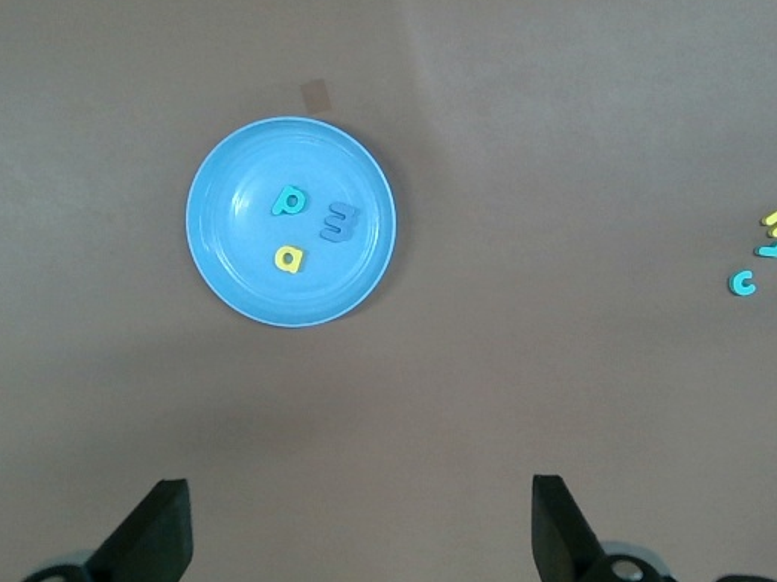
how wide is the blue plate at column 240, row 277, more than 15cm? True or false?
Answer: True.
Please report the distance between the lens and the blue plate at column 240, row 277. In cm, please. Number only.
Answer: 56.6
